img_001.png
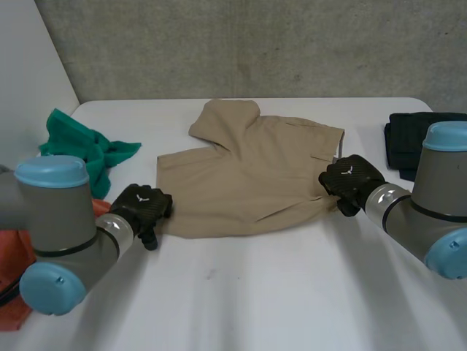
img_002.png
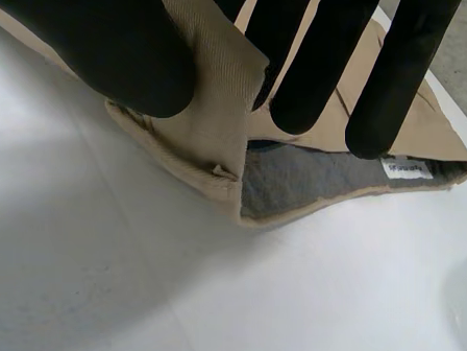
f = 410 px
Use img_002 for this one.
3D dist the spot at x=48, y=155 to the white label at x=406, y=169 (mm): 274
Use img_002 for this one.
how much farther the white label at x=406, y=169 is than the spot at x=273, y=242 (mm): 127
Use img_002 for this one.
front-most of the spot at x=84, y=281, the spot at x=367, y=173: spot at x=84, y=281
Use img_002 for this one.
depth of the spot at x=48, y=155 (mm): 157
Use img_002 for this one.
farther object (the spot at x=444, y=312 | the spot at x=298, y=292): spot at x=444, y=312
